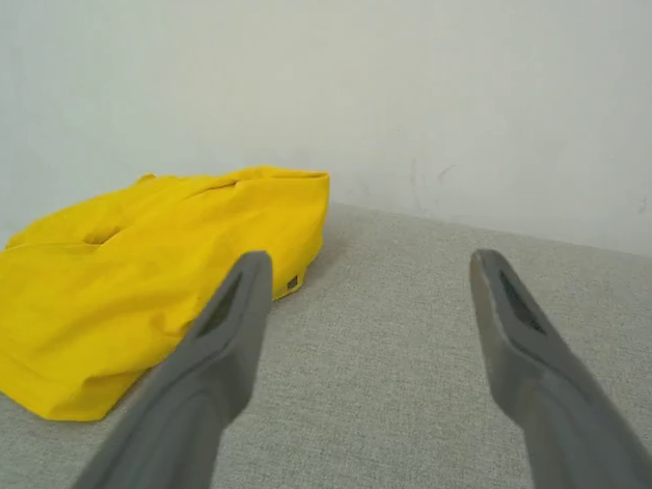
How much extra depth does the point at (479, 185) have over the garment seen at (81, 299)?
11.0 in
Where along the depth axis is the point at (406, 187), counting from the camera?
24.9 in
dist the garment seen at (81, 299) to the point at (479, 185)?
17.3 in
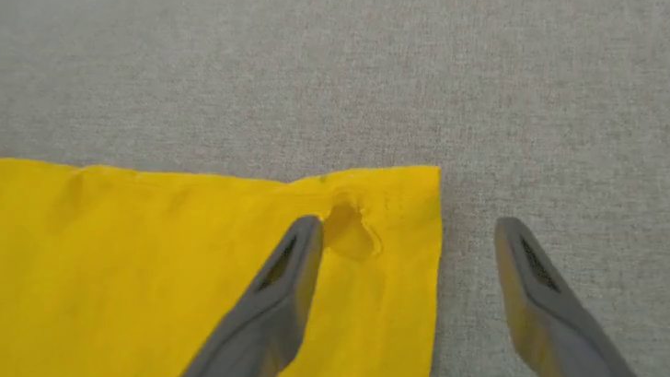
How much extra depth does the point at (78, 57) have over the point at (380, 229)?
4.2 in
Where along the depth axis is the small dent seen at (349, 233), counting from the camera?
6.2 in
dist the point at (626, 50) to the small dent seen at (349, 233)?
5.7 in
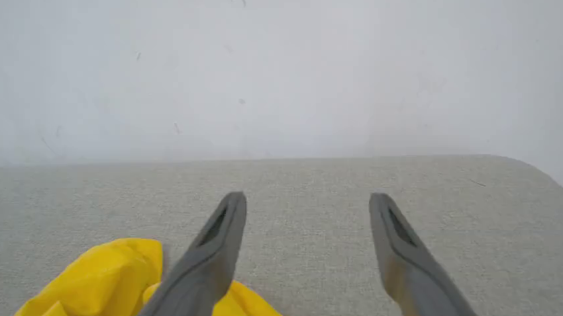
How much extra depth does the point at (73, 86) have over the point at (161, 166)?
4.1 in
Where along the depth axis is the point at (97, 119), counting from the camera?
24.2 in
dist the point at (73, 86) to the point at (161, 166)?
9.9 in
